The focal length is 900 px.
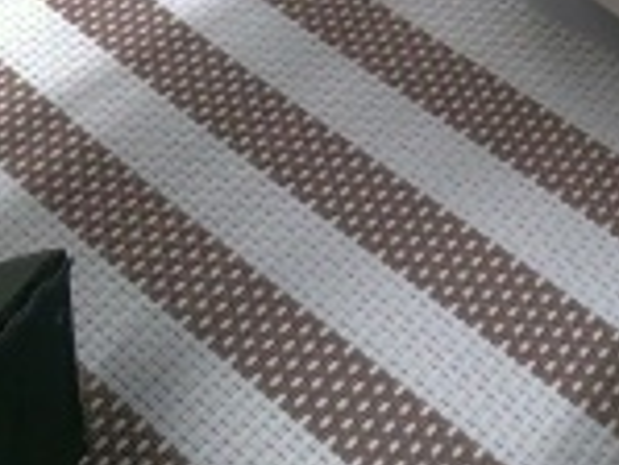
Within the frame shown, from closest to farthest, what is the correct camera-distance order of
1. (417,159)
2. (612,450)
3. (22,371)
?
(22,371) → (612,450) → (417,159)

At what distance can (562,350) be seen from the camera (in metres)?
0.106

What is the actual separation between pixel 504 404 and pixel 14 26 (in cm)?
8.7

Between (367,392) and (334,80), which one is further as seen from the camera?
(334,80)

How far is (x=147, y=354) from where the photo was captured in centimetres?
10.6

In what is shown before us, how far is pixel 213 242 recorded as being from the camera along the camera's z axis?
0.114 m

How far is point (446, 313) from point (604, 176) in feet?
0.099

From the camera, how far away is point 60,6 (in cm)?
13.5

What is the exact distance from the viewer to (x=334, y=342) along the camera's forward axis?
0.351 feet

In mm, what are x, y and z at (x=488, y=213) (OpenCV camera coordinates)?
(23, -2, 116)

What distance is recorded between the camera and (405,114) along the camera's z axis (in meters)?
0.124

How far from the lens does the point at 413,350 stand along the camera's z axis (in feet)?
0.349

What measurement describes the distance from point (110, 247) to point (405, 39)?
0.171 ft

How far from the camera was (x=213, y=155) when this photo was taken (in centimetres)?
12.1

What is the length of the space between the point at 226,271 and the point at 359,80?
3.5 centimetres

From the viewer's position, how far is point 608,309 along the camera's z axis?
0.357 feet

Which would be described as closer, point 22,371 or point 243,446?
point 22,371

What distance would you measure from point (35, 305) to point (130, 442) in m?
0.028

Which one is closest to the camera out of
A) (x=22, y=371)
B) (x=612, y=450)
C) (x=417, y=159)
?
(x=22, y=371)

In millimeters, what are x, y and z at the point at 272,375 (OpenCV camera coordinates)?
(-4, 17, 105)

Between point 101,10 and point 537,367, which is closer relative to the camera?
point 537,367

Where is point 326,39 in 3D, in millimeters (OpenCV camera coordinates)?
(3, -28, 131)
